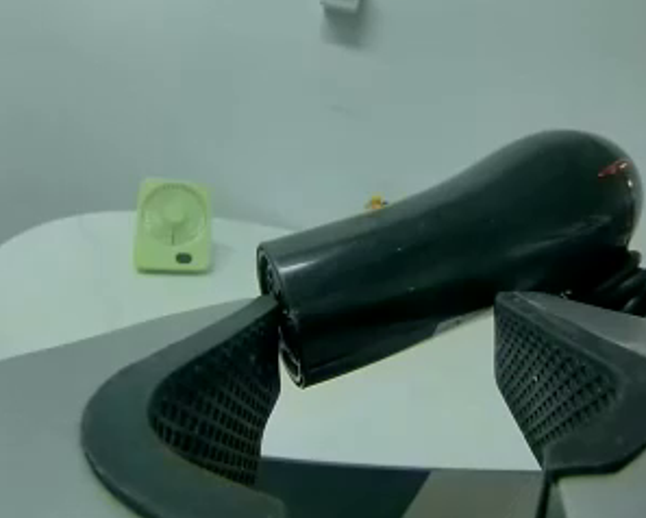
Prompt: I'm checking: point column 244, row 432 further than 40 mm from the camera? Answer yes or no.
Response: Yes

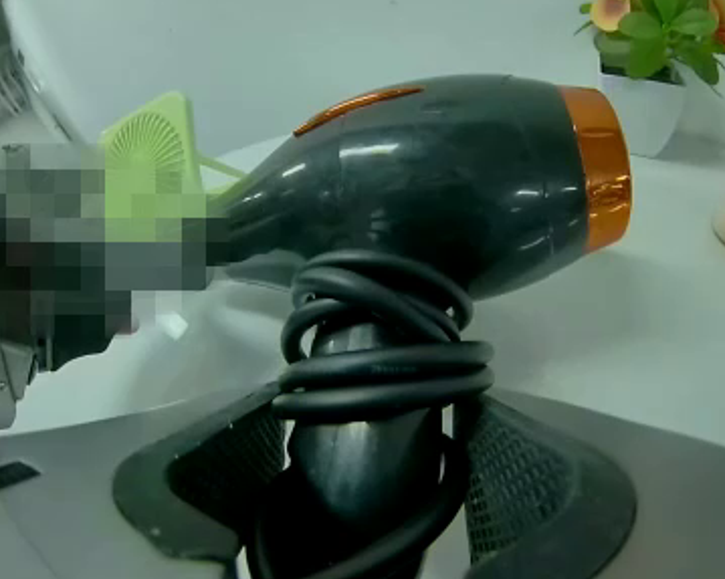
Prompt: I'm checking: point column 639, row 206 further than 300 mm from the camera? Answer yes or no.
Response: No

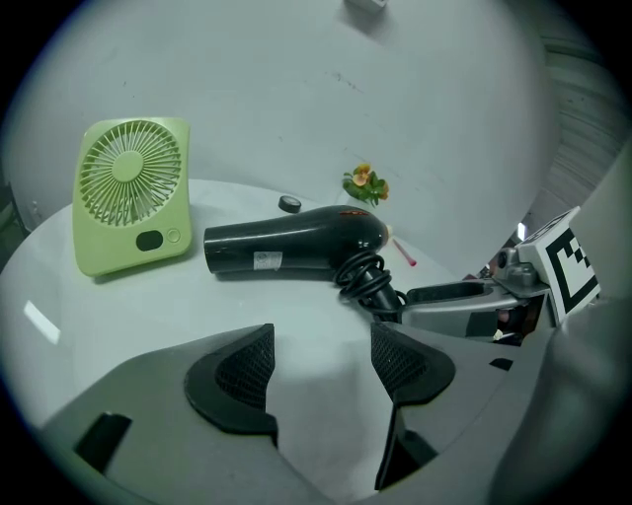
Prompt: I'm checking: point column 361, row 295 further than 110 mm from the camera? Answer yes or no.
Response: Yes

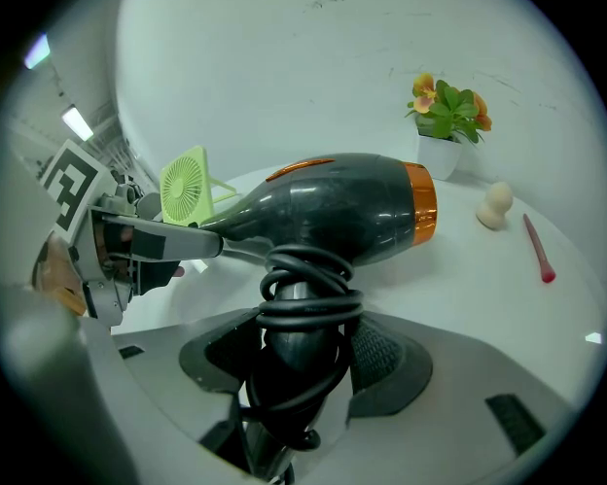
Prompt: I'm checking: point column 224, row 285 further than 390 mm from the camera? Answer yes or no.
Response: No

